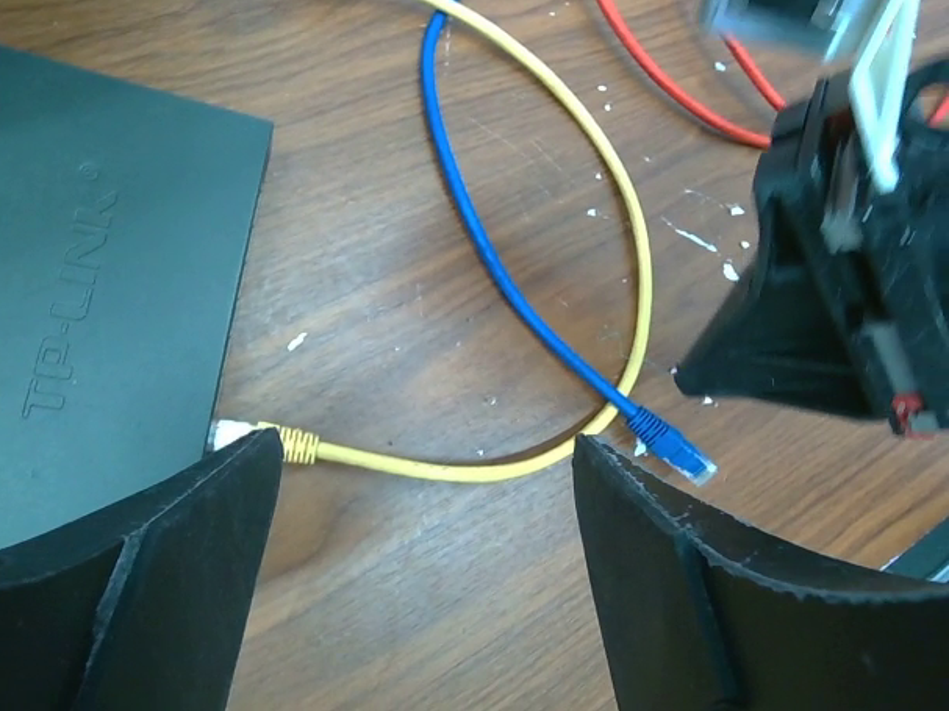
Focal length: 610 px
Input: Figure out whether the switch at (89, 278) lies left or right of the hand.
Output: left
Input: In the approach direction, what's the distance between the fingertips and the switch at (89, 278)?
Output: 2.6 in
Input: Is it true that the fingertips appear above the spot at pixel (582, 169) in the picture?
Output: no
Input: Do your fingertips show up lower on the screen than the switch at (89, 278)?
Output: yes
